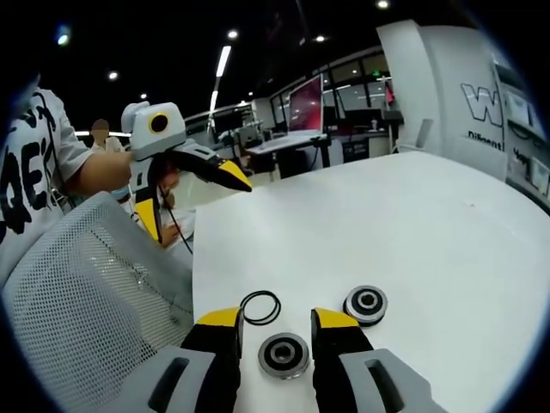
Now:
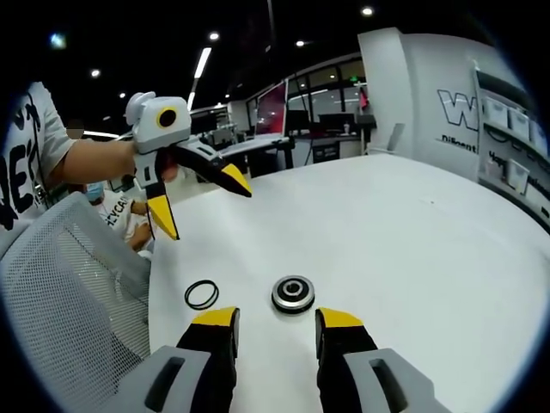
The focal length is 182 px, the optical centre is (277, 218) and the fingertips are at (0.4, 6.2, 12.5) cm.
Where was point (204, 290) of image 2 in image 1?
[264, 303]
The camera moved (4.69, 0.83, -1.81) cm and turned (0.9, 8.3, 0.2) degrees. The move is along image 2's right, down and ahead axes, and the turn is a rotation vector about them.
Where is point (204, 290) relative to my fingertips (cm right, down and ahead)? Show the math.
In image 1: (264, 303)
Lens distortion: too large to triangulate
Depth ≈ 19.9 cm
Right of the camera ≈ -9.0 cm
Down from the camera ≈ 8.8 cm
Offset = (right, down, depth) - fingertips = (-9.0, 8.8, 19.9) - (0.4, 6.2, 12.5) = (-9.4, 2.6, 7.4) cm
Is that point where the fingertips would close? no
